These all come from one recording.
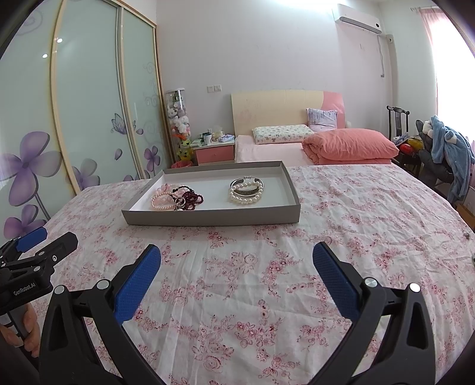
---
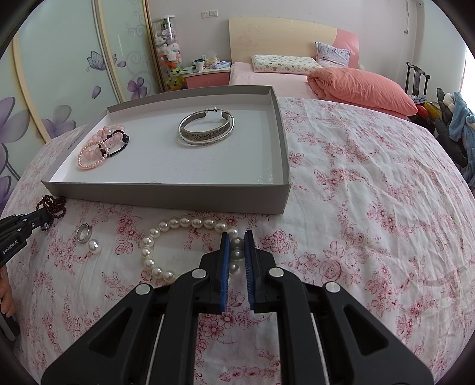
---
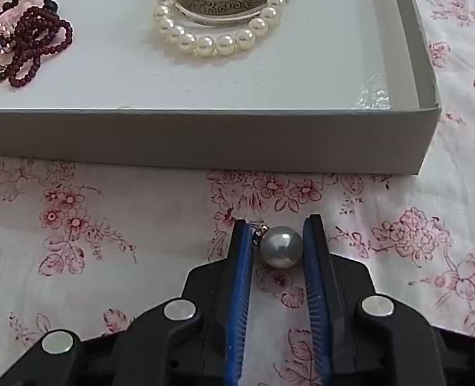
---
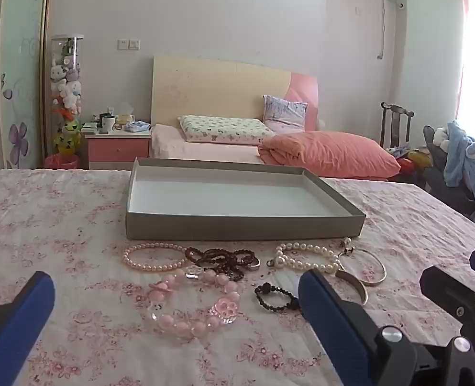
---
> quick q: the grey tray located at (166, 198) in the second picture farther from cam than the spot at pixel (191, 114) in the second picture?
No
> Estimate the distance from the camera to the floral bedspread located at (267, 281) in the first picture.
About 0.20 m
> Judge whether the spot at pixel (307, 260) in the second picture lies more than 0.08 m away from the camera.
Yes
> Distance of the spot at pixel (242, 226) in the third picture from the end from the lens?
About 0.14 m
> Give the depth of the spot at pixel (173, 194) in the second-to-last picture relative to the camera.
About 0.15 m
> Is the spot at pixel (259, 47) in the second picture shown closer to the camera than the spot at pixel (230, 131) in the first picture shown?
Yes
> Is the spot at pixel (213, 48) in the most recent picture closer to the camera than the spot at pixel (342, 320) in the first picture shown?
No
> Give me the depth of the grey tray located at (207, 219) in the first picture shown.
About 0.29 m
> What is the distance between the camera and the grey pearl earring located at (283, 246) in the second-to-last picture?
About 0.12 m
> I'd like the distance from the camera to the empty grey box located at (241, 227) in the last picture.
About 0.35 m
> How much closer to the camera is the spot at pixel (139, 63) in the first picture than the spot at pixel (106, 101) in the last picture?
0.70 m
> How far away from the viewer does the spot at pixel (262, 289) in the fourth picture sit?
About 0.27 m
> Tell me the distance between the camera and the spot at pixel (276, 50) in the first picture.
About 1.76 m
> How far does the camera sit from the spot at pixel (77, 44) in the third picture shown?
About 0.21 m
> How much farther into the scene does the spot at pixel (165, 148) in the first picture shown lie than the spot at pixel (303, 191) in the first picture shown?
About 1.82 m
